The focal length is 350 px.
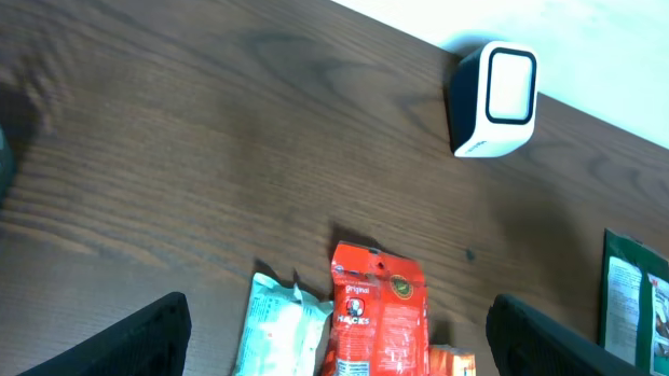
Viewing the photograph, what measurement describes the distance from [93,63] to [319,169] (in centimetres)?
24.2

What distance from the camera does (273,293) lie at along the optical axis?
1.062 feet

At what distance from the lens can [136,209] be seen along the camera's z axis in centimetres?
31.9

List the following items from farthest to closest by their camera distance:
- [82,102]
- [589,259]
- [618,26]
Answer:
[589,259] > [618,26] > [82,102]

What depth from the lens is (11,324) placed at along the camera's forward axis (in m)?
0.274

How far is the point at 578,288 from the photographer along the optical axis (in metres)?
0.475

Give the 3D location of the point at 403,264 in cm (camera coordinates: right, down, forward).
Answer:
(7.5, 8.4, 38.2)

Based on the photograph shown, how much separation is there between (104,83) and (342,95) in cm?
24.3

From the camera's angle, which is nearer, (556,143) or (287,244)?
(287,244)

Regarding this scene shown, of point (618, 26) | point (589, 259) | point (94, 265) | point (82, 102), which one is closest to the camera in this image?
point (94, 265)

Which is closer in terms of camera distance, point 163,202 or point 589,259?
point 163,202

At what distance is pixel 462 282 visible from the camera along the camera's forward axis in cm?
41.6

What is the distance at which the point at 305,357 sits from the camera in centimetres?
31.3

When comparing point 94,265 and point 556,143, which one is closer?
point 94,265

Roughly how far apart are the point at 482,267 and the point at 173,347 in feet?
1.344

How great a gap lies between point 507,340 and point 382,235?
1.016 ft

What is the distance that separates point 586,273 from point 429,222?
0.261 metres

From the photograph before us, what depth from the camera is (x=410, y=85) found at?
449 mm

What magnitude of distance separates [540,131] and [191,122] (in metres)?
0.473

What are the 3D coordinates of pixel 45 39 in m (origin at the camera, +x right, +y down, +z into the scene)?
(-0.268, -0.138, 0.323)

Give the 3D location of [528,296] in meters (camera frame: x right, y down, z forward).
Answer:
(0.248, 0.140, 0.444)

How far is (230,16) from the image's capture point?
1.270 ft

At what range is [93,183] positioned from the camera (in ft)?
1.022
